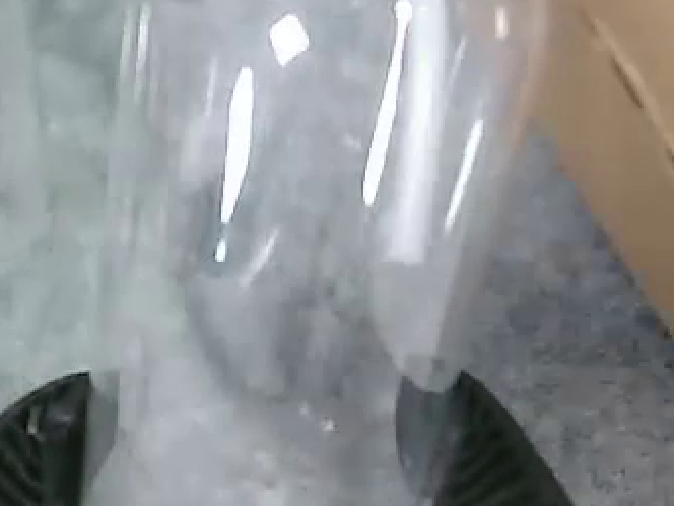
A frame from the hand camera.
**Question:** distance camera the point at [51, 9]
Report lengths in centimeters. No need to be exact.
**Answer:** Depth: 14 centimeters.

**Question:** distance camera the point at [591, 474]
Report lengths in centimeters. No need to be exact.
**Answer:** Depth: 18 centimeters.

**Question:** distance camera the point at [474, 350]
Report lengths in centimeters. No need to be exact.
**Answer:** Depth: 17 centimeters.

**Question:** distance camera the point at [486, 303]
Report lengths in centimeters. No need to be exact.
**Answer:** Depth: 17 centimeters.

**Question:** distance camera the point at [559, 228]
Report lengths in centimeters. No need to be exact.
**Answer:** Depth: 17 centimeters.

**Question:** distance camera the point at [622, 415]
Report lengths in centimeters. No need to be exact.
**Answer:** Depth: 18 centimeters.

